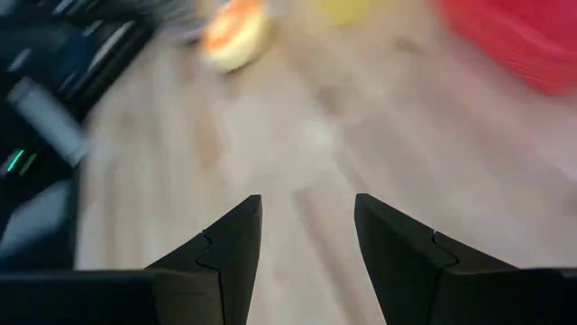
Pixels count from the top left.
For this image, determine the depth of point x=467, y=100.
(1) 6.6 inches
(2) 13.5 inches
(1)
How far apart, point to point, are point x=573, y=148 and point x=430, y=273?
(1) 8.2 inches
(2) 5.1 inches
(2)
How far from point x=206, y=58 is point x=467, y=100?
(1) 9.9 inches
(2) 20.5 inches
(1)
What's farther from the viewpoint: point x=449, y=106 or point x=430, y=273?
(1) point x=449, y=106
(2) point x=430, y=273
(1)
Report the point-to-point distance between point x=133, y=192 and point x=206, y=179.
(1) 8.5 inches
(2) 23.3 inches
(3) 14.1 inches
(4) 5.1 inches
(4)
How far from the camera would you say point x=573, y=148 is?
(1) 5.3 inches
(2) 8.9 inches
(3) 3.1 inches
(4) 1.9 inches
(1)
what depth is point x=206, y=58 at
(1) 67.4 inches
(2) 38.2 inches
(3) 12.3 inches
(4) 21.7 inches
(3)
